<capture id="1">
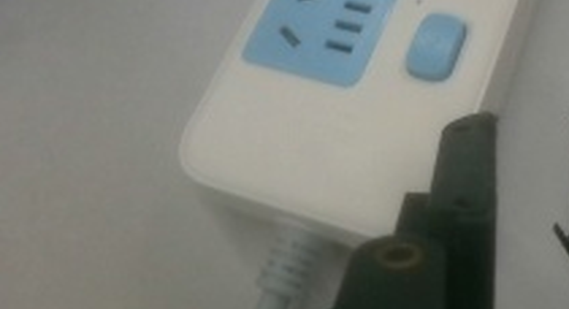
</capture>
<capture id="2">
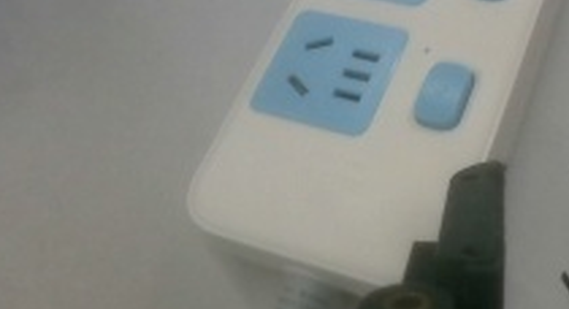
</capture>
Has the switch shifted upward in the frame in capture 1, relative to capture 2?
Yes.
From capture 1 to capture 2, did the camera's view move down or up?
Up.
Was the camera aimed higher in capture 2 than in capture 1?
Yes.
